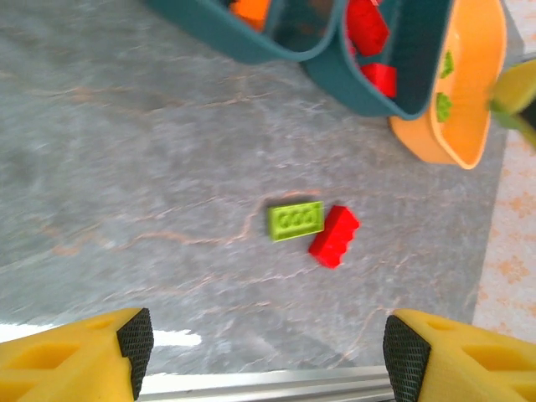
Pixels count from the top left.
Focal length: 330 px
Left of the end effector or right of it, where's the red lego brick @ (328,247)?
right

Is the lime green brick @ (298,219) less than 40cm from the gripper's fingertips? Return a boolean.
true

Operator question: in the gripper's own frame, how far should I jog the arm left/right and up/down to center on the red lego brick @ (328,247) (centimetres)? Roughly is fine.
right: 6cm, then down: 12cm

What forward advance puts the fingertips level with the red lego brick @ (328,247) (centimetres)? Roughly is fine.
22cm

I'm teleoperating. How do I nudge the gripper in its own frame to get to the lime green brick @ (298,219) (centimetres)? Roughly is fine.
right: 3cm, then down: 9cm, then forward: 22cm

